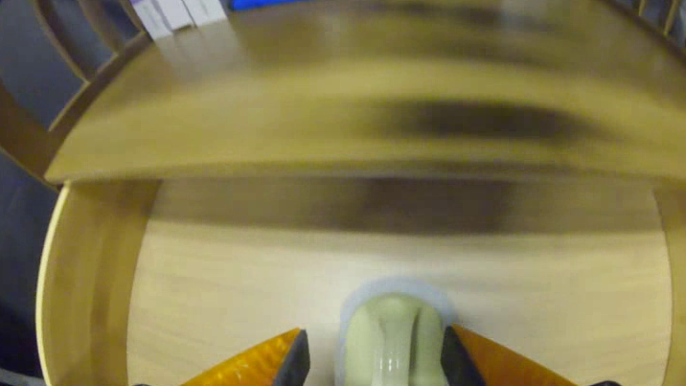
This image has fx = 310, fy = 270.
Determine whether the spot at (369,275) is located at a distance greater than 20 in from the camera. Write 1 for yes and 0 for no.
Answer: 0
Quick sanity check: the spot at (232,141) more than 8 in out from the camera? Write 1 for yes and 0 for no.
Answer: 0
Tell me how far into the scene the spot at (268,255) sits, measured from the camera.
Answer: Roughly 9 in.
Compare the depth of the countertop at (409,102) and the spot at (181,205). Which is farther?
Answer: The spot at (181,205).
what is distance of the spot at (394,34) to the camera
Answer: Roughly 6 in.
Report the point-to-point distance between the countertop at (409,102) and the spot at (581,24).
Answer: Roughly 8 in.
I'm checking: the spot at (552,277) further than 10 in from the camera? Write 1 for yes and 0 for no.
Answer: 0
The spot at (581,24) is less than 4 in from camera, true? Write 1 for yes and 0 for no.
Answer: 0
